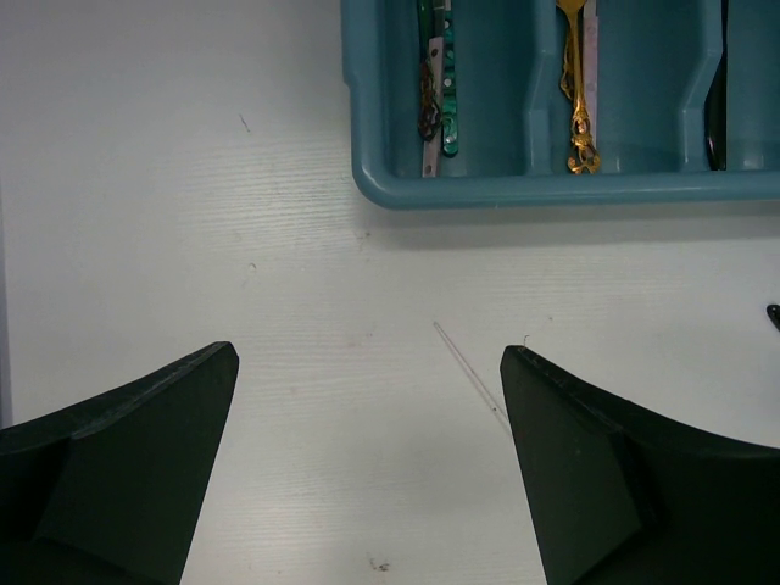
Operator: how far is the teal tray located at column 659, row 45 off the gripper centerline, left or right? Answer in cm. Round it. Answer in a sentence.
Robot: Seen from the wrist camera, the teal tray located at column 659, row 45 is offset from the fingertips by 22 cm to the right.
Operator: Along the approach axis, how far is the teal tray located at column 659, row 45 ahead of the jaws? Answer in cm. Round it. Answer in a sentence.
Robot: For the fingertips to be even with the teal tray located at column 659, row 45, the arm must advance 31 cm.
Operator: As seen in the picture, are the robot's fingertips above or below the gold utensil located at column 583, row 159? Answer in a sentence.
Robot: In the picture, the robot's fingertips are below the gold utensil located at column 583, row 159.
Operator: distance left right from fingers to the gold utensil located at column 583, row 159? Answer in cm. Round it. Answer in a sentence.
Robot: Seen from the wrist camera, the gold utensil located at column 583, row 159 is offset from the fingertips by 17 cm to the right.
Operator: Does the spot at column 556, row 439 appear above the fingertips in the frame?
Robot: No.
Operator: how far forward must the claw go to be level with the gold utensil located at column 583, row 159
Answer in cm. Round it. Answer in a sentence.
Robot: The fingertips would draw even with the gold utensil located at column 583, row 159 after a forward move of 26 cm.
